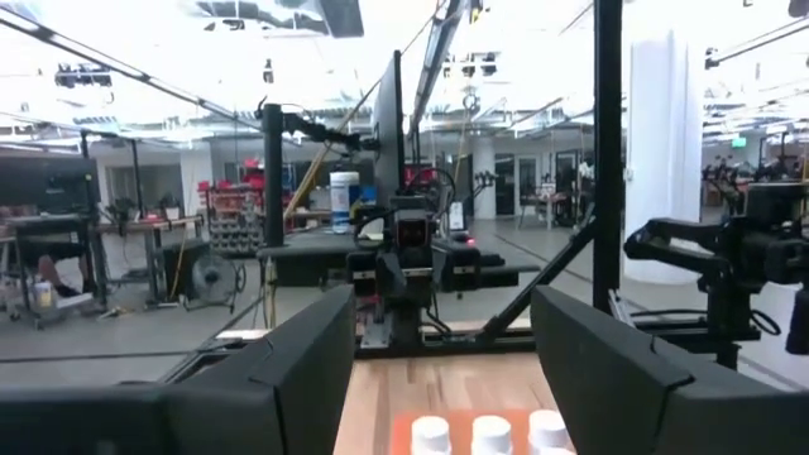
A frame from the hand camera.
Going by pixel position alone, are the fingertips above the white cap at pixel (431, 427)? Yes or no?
yes
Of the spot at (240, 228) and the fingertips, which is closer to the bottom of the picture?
the fingertips
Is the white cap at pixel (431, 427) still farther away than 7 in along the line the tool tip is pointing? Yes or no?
yes
